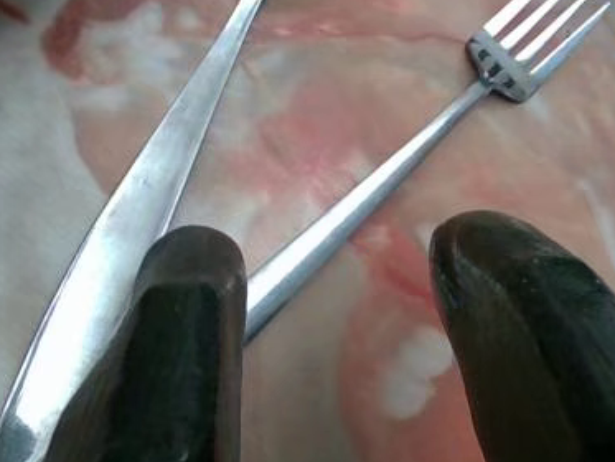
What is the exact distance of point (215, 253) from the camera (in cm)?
10.2

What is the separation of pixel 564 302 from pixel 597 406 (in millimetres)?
13

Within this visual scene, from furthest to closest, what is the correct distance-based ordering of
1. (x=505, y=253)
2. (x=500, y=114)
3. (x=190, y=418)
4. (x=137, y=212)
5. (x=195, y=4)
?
(x=500, y=114) → (x=195, y=4) → (x=137, y=212) → (x=505, y=253) → (x=190, y=418)

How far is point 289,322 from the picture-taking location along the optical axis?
0.411ft

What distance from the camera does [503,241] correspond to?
0.283 feet

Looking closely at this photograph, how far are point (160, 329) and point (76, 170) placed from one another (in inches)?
2.19

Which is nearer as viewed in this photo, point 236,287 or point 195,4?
point 236,287

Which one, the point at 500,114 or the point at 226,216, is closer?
the point at 226,216

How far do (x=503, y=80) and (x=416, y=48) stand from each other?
0.088ft

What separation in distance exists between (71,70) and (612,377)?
0.111m

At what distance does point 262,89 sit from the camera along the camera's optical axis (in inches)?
5.93

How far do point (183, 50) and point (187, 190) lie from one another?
36 mm

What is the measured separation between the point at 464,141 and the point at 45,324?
0.114 meters

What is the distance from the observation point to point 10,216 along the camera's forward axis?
0.112m

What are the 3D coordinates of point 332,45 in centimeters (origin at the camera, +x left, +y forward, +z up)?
(-0.6, 16.8, 4.6)

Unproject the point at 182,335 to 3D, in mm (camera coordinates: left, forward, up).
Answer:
(14, 75, -12)

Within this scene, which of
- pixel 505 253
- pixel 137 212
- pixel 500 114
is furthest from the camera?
pixel 500 114

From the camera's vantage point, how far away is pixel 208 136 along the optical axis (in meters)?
0.138

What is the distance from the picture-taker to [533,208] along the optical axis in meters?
0.174

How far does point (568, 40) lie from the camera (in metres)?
0.220

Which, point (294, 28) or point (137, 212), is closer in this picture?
point (137, 212)

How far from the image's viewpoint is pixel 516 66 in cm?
19.5

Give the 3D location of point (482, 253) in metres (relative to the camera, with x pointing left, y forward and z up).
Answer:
(-0.022, 0.087, -0.003)
